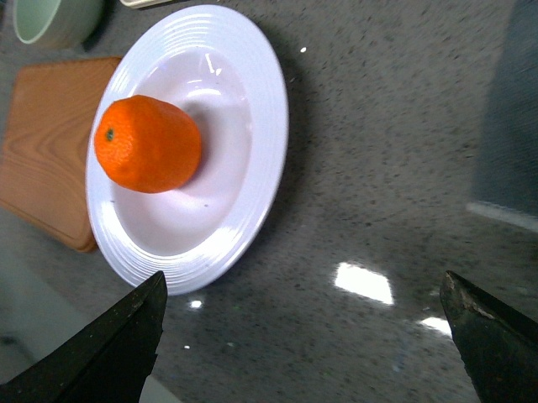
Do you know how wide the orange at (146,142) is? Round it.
around 7cm
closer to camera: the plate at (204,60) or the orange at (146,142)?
the orange
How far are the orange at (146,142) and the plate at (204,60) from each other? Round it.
around 9cm
